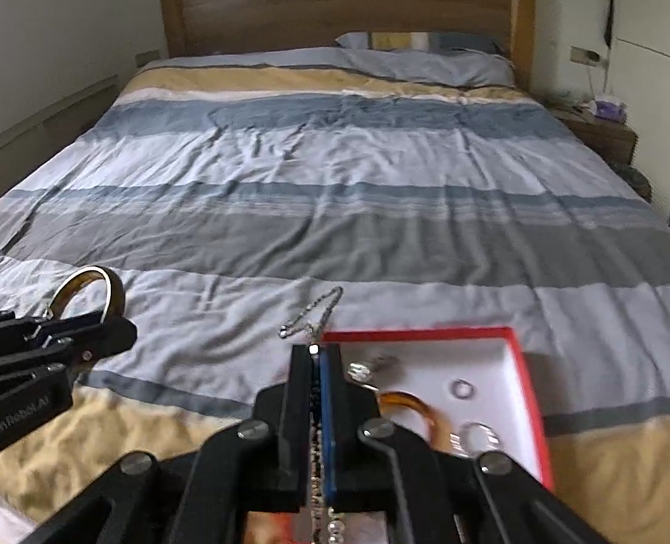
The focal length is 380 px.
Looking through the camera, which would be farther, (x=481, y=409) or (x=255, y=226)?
(x=255, y=226)

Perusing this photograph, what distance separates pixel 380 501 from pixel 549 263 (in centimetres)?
50.3

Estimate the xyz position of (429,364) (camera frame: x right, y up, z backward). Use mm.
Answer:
(97, -95, -372)

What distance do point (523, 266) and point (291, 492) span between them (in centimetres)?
48.8

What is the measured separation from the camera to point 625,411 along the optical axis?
0.29 m

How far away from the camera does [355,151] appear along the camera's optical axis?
801 mm

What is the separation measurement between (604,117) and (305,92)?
1.41 meters

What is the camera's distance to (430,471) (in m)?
0.07

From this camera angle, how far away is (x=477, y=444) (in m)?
0.30

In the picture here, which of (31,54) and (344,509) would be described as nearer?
(344,509)

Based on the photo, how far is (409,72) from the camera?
1.34 meters

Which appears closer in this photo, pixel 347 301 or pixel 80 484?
pixel 80 484

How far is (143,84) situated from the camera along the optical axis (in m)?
1.32

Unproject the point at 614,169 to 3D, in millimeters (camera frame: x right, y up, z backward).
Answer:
(1271, 443, -1325)

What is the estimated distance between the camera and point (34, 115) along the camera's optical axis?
128.6 centimetres

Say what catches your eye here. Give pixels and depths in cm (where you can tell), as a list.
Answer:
- silver chain necklace (315, 313)
- nightstand (603, 130): 130.9 cm
- box (515, 355): 33.8 cm

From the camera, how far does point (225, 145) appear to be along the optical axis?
2.840ft

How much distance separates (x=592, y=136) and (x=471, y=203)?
1271 millimetres
